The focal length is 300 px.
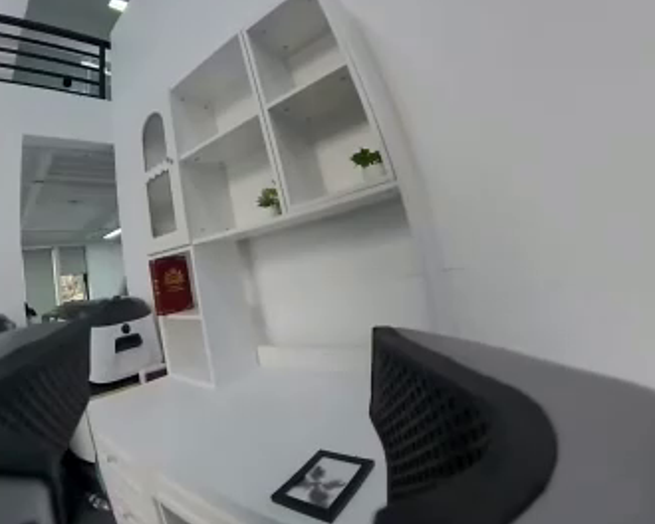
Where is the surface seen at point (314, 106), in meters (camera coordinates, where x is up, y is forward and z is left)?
(0.450, 0.813, 0.018)

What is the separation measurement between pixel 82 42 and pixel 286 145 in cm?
290.8

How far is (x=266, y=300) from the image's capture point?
47.48 inches

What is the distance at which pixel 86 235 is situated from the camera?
4.579m

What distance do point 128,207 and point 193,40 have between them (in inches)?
50.17

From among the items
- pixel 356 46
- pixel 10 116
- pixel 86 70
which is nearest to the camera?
pixel 356 46

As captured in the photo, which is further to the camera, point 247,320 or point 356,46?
point 247,320

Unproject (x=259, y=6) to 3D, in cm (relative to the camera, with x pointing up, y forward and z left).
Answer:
(109.5, 98.7, 22.5)

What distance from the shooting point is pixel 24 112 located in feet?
4.122

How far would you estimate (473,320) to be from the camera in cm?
84.8

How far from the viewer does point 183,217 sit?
0.935 metres

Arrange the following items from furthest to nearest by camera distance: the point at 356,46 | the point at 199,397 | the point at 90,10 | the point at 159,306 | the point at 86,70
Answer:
the point at 90,10
the point at 86,70
the point at 159,306
the point at 199,397
the point at 356,46

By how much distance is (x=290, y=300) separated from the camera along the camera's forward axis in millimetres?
1147

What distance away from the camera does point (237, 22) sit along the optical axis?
1060 mm

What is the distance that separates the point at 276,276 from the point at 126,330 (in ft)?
2.951

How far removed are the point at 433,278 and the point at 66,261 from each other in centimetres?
670.9

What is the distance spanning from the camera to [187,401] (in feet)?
2.877

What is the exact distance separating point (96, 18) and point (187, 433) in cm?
480.5

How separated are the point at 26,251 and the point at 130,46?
524.4cm

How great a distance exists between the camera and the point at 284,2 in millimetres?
663

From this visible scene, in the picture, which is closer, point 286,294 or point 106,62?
point 286,294

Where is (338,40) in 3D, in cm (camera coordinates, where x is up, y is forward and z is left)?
(52.7, 62.5, -6.0)
